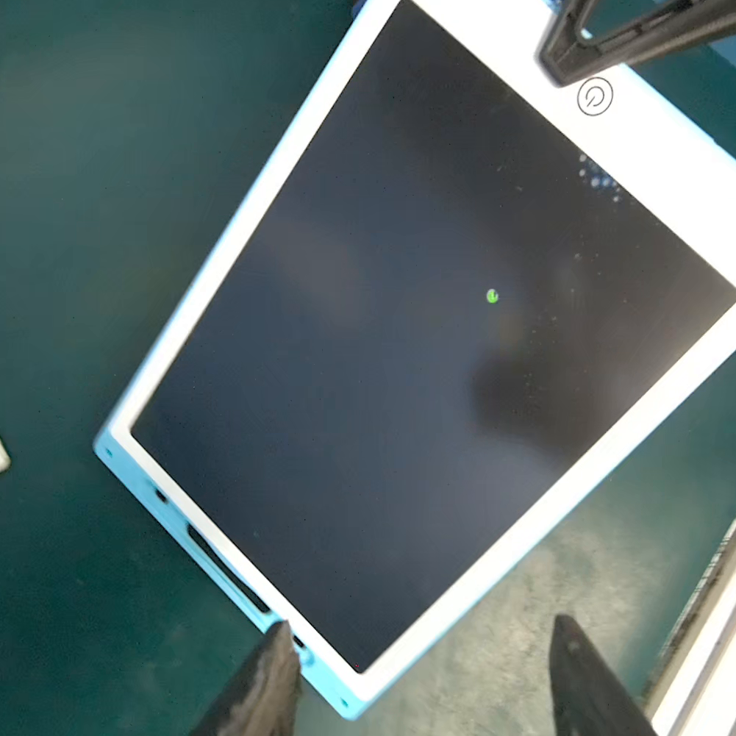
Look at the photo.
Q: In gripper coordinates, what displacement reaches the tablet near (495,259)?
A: 2.9 cm to the right, then 2.7 cm up, then 12.1 cm forward
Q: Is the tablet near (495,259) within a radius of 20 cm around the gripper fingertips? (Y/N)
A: Y
